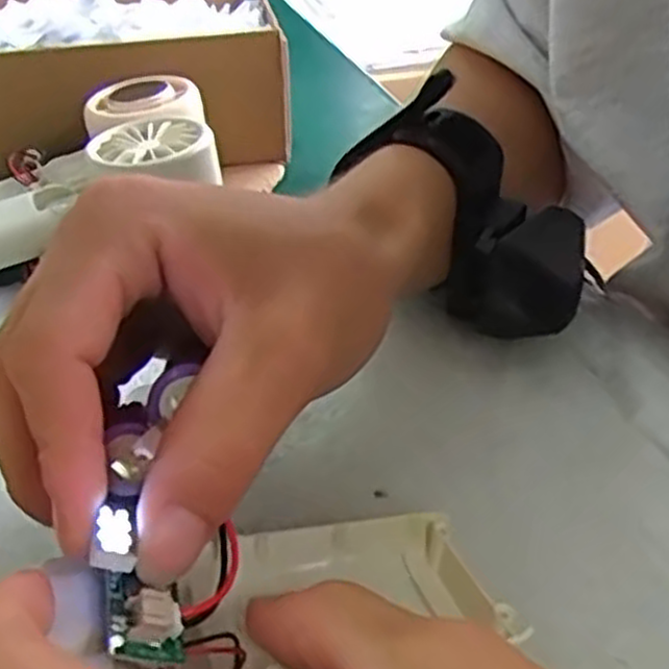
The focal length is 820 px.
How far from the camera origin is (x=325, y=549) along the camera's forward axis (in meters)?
0.202

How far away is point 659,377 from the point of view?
275 mm

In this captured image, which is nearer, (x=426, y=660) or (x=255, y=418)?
(x=426, y=660)

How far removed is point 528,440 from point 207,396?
123 millimetres

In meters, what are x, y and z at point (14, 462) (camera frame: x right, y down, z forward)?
(-0.067, 0.027, 0.167)

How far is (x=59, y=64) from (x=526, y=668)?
370 mm

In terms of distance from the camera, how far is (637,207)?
0.275 metres

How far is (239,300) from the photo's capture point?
17.7 centimetres

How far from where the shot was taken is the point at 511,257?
0.879ft

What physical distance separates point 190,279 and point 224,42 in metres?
0.264

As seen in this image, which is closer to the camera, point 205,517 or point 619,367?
point 205,517

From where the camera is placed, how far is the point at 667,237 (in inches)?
10.72

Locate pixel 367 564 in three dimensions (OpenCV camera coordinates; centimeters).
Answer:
(0.8, 5.8, 20.8)

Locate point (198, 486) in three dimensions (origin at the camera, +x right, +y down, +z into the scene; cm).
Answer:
(-2.7, 3.0, 16.3)

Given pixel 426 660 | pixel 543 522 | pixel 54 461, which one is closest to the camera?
pixel 426 660

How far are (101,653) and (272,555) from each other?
5.3 cm

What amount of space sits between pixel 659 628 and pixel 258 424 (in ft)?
0.346

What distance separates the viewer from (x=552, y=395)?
0.273 metres

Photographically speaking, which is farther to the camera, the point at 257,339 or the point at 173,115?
the point at 173,115

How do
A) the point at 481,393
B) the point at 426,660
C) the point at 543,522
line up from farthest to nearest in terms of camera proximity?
the point at 481,393 > the point at 543,522 > the point at 426,660

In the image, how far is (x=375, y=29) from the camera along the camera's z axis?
179.4cm

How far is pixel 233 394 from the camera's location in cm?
16.8

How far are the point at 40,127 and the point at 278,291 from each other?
0.987 ft
